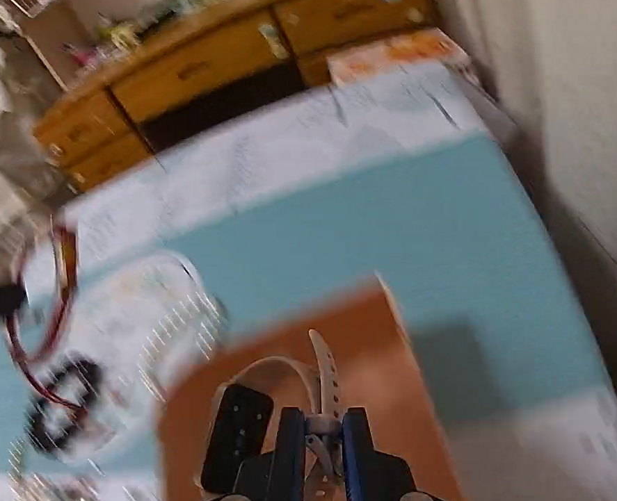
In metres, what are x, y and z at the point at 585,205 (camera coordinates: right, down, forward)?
(0.263, -0.053, 0.346)

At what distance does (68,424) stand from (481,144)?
419mm

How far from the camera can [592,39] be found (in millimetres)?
232

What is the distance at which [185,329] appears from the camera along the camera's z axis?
12.27 inches

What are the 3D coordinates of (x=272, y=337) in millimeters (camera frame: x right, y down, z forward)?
(-18, 44, 211)

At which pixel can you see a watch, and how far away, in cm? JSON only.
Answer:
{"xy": [241, 436], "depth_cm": 13.5}

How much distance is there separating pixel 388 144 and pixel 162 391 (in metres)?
0.280

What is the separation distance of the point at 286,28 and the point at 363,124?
672mm

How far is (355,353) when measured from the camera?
0.207m

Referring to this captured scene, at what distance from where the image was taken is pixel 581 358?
184 mm

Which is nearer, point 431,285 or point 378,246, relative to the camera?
point 431,285

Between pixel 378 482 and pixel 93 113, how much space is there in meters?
1.299

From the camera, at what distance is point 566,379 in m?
0.181

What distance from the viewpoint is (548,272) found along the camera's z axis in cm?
22.8

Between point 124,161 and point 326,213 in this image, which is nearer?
point 326,213

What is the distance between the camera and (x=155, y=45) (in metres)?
1.046

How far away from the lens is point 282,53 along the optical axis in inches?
38.58

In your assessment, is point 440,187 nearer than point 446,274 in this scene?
No
